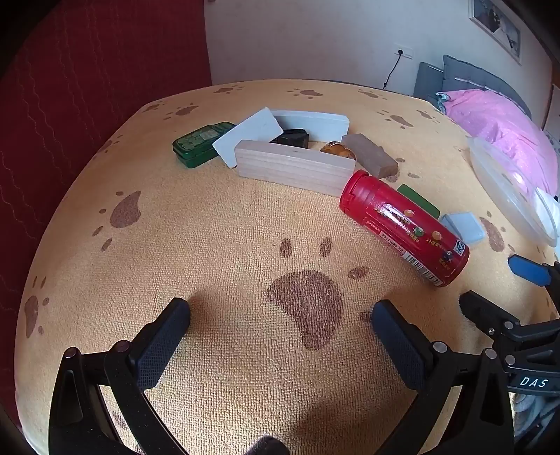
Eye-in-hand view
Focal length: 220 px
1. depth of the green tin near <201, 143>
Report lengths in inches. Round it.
7
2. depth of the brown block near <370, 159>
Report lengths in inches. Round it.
7
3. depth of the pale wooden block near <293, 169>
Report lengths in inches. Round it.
6
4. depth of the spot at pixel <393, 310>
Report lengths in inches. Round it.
4
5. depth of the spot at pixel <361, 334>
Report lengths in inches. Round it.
4
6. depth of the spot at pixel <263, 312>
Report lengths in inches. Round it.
4
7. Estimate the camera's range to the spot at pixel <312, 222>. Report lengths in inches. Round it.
6
